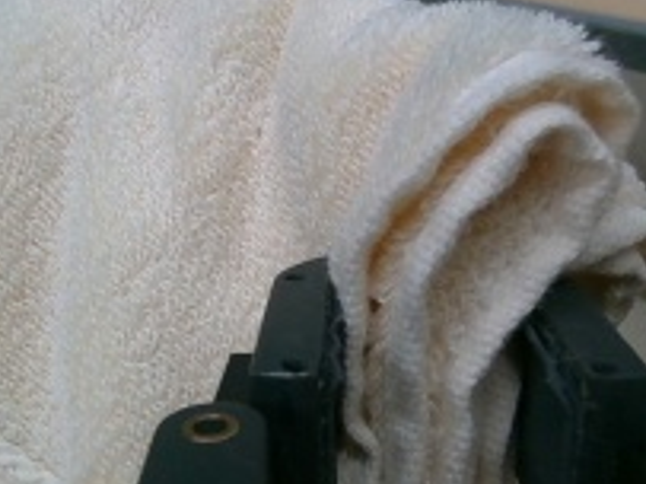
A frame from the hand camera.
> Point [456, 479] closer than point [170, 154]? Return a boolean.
true
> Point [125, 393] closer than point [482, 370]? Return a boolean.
false
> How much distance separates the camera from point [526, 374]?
roughly 8.4 cm
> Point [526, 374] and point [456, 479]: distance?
roughly 1.5 cm
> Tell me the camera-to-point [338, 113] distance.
roughly 10.0 cm
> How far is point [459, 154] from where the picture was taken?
roughly 8.5 cm
